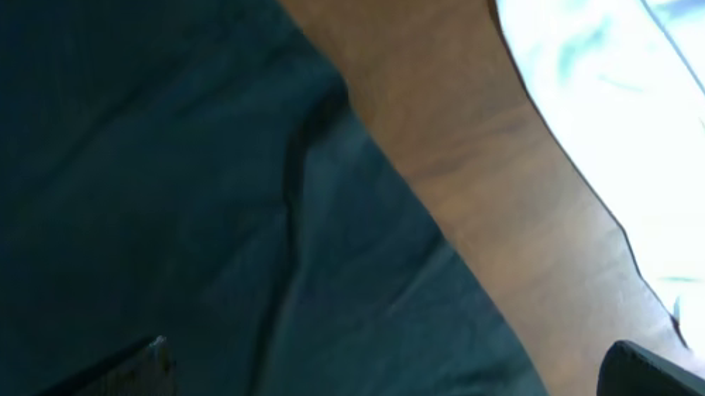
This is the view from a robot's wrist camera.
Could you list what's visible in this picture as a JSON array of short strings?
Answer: ["dark blue-green cloth", "brown wood-like surface", "bright white item with pale bluish patches", "dark gripper tips at the bottom edge"]
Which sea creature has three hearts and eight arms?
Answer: An octopus
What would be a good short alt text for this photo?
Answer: Dark cloth on a brown surface
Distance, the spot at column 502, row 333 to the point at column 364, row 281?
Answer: 0.112 meters
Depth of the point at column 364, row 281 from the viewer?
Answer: 0.345 meters
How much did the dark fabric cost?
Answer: Can't tell from a photo
